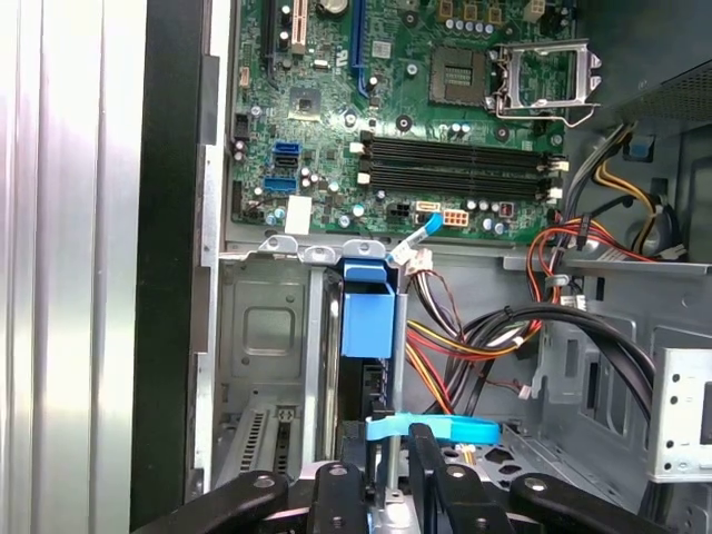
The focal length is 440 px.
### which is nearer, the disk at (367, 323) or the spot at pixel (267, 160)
disk at (367, 323)

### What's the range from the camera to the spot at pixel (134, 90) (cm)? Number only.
31

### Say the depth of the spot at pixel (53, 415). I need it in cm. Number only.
32

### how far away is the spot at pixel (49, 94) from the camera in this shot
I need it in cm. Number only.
31

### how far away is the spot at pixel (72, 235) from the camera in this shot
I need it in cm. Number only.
31

